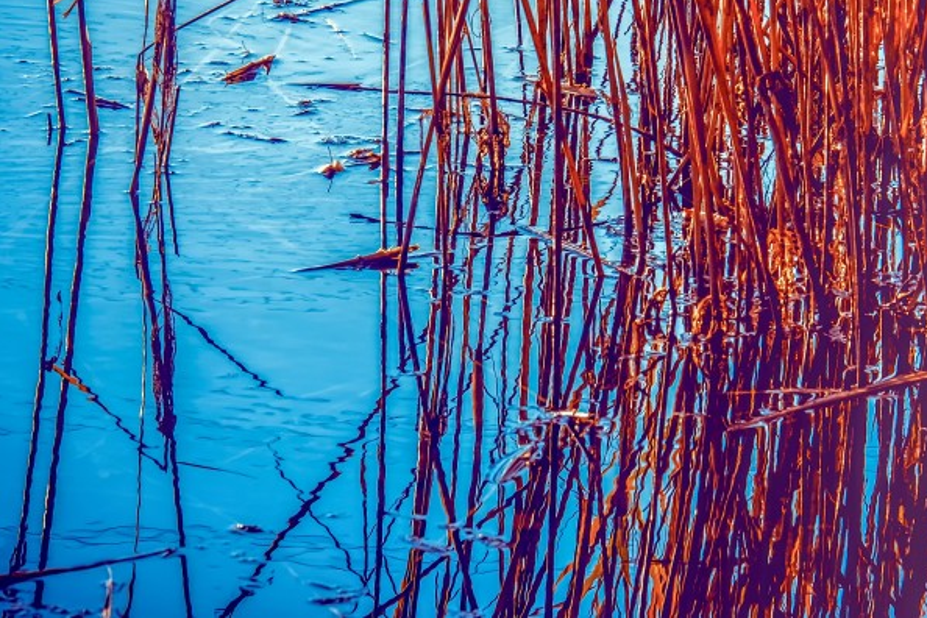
Question: For this image, determine the depth of the floating debris at 369,261. Report lengths in feet. Leave out the unit.
Answer: 9.2

